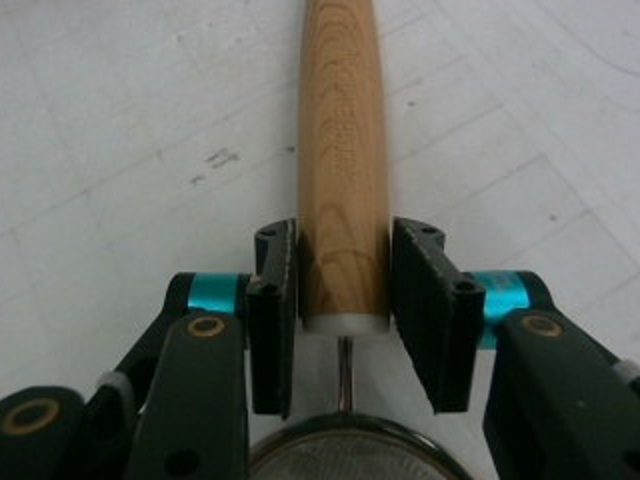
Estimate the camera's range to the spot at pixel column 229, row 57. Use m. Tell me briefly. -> Along the camera's viewing axis, the spot at pixel column 229, row 57 is 0.14 meters out.
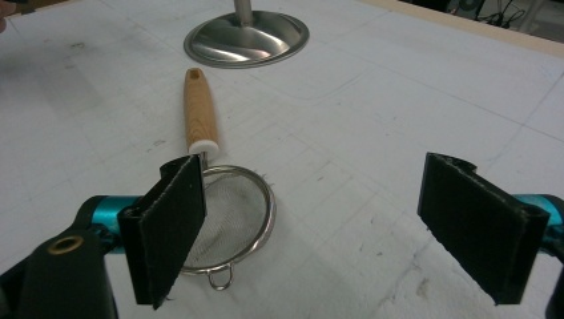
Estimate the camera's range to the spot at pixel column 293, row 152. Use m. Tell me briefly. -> Along the camera's viewing axis, the spot at pixel column 293, row 152 is 0.21 meters out.
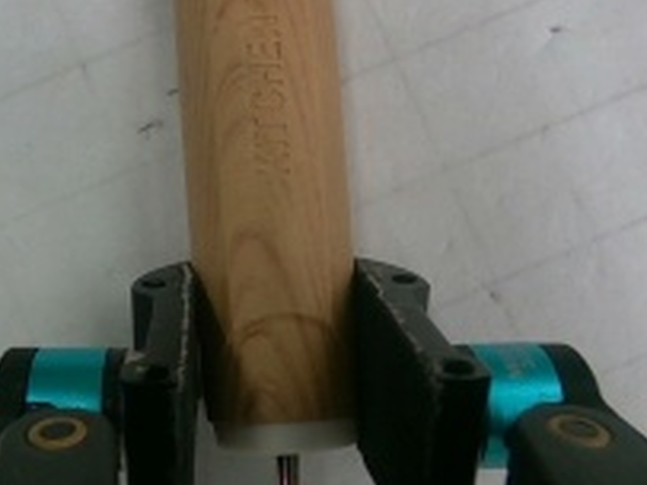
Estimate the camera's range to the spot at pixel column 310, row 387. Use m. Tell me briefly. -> Along the camera's viewing axis, the spot at pixel column 310, row 387 is 0.09 meters out.
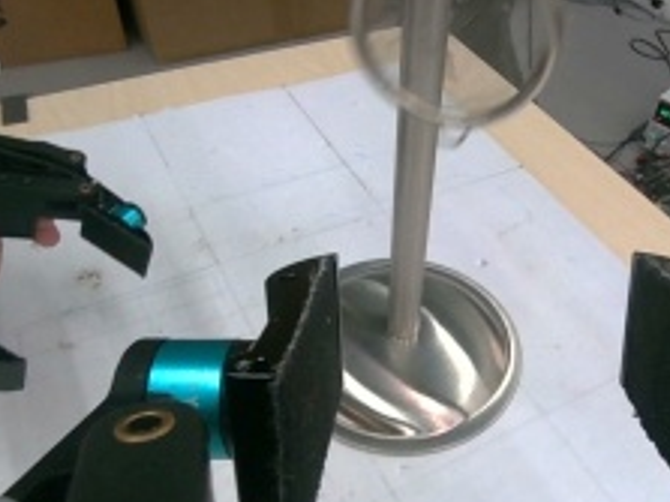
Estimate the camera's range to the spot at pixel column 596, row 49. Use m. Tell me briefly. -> Along the camera's viewing axis, the spot at pixel column 596, row 49 is 2.10 meters out.
